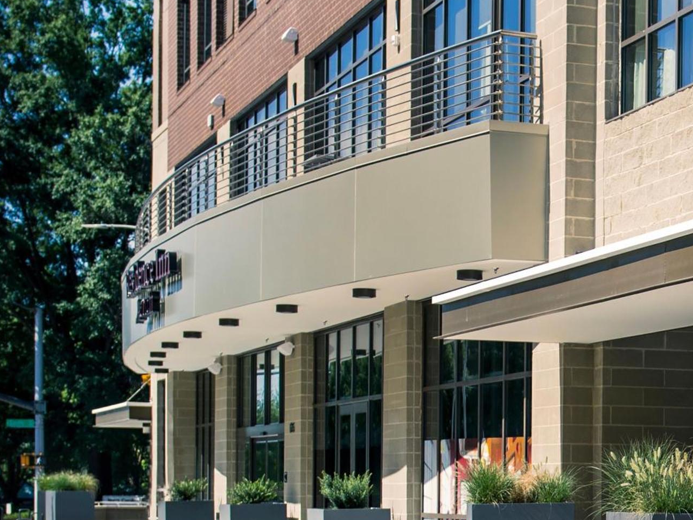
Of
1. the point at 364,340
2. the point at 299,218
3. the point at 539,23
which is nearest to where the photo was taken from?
the point at 539,23

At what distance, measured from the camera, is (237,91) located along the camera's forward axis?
3229cm

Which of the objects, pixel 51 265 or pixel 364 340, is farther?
pixel 51 265

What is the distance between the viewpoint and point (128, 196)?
53870mm

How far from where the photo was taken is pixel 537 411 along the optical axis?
674 inches

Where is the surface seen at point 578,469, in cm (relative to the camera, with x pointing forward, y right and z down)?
(1657, 284, 256)

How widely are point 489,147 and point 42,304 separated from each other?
150 feet

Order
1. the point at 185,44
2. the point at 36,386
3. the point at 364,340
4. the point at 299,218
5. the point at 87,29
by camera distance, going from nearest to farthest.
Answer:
the point at 299,218 < the point at 364,340 < the point at 185,44 < the point at 36,386 < the point at 87,29

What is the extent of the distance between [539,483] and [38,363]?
116 ft

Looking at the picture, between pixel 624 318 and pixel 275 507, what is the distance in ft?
45.2

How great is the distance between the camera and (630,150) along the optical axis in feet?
52.9

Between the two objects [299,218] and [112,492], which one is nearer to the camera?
[299,218]

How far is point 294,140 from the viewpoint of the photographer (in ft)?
74.6

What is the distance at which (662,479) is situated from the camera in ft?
37.5

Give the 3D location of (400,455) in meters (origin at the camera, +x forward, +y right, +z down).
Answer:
(22.74, 0.91, 3.26)

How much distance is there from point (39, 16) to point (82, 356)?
604 inches

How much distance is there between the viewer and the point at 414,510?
878 inches

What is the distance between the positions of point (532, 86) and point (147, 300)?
12.6 metres

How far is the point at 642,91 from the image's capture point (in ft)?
53.4

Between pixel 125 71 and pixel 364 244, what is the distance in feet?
147

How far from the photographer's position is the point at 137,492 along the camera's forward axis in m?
71.9

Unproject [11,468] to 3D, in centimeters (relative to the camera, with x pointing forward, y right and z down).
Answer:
(6903, -1670, 1040)
